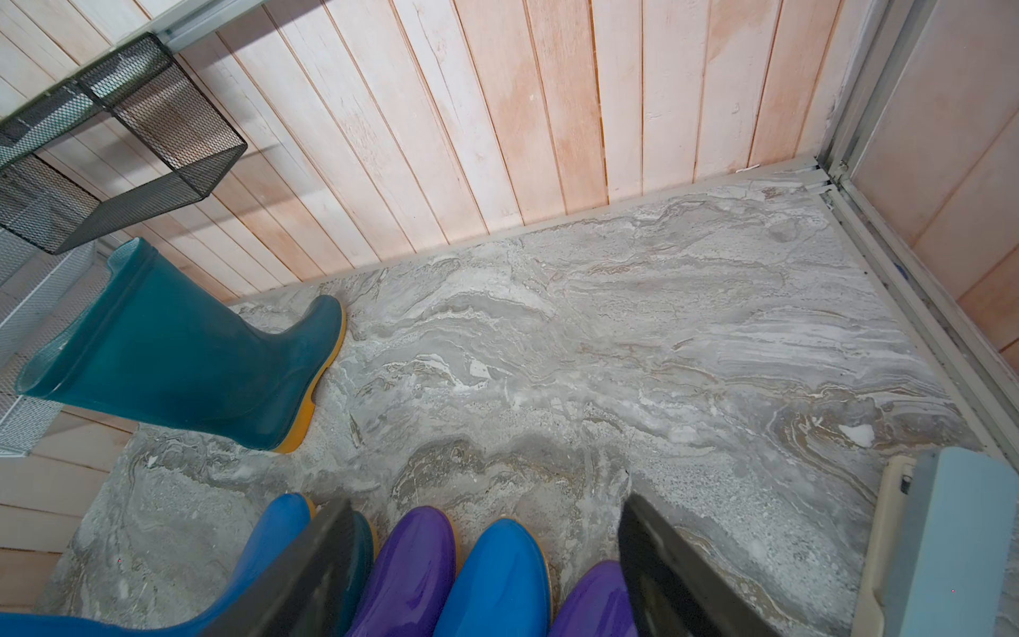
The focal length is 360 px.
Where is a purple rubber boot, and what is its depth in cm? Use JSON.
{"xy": [412, 578], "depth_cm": 31.3}
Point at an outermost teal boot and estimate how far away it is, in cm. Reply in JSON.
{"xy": [157, 356], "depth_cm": 35.5}
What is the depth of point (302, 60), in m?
0.443
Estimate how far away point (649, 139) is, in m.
0.477
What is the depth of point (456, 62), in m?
0.433
